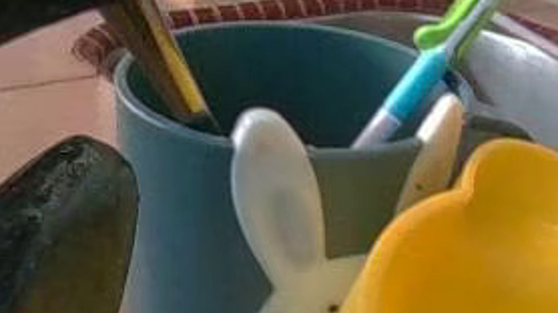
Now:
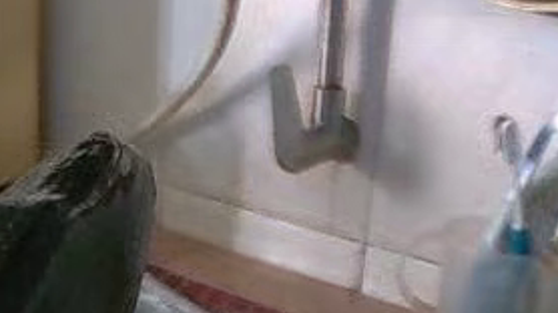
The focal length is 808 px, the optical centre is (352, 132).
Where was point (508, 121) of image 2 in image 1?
out of view
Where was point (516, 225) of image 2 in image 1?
out of view
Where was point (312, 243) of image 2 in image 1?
out of view
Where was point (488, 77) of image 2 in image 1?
out of view
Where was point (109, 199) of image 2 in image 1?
on the gripper
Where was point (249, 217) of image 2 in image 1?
out of view
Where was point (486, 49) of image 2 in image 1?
out of view
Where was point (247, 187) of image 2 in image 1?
out of view
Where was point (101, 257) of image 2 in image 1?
on the gripper
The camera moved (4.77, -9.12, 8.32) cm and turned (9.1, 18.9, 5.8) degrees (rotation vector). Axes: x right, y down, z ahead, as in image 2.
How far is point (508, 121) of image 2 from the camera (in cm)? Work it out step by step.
Match in image 1: out of view, so can't triangulate
Estimated depth ~ 41.6 cm
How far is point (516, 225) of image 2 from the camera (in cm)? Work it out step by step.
Match in image 1: out of view, so can't triangulate
Estimated depth ~ 45.3 cm
